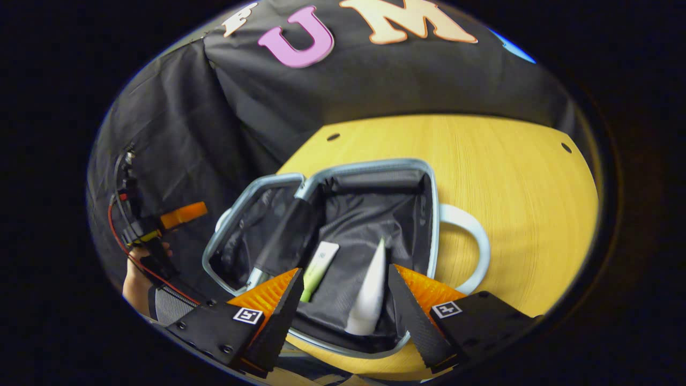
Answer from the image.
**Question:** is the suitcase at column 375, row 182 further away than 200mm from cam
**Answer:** yep

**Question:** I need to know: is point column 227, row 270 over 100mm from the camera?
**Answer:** yep

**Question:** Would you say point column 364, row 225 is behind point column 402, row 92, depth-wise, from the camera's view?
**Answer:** nope

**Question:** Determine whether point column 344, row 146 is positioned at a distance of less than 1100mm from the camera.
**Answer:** yep

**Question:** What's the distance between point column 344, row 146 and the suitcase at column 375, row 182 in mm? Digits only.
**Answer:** 275

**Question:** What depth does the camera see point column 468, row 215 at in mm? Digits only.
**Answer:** 179

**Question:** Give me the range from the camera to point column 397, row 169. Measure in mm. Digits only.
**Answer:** 261

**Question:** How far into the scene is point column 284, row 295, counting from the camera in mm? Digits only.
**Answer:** 87

